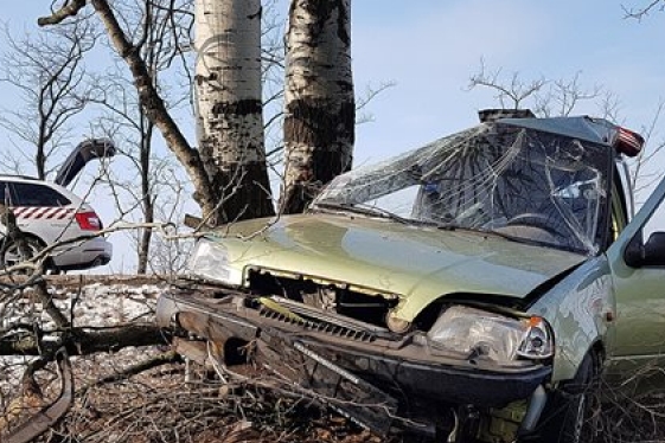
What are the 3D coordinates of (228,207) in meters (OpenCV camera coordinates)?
(-0.75, -0.10, 5.61)

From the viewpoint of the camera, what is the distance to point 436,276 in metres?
3.25

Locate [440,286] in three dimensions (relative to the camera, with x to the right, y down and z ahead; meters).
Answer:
(0.44, 0.26, 3.21)

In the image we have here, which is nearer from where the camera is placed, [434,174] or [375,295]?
[375,295]

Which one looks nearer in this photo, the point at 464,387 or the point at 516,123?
the point at 464,387

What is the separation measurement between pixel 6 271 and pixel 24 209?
345 inches

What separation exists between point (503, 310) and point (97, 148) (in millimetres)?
3175

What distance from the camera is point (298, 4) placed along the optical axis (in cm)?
626

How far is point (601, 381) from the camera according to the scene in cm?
375

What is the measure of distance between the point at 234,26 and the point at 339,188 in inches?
59.8

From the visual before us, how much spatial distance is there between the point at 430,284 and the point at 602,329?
1.07m

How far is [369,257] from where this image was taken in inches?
135

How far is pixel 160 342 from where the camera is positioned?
4329 mm

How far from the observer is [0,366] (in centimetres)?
389

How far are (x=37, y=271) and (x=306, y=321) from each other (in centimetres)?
132

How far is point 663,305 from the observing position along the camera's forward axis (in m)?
4.33

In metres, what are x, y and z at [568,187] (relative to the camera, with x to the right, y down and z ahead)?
(1.29, -0.18, 4.31)

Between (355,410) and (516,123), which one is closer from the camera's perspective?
(355,410)

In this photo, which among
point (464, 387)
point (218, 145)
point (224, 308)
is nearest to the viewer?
point (464, 387)

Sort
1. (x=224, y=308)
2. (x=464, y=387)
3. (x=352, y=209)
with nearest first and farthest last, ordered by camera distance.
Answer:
(x=464, y=387), (x=224, y=308), (x=352, y=209)

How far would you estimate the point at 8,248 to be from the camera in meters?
4.36

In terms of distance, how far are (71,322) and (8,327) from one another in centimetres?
40

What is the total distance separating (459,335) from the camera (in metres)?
3.14
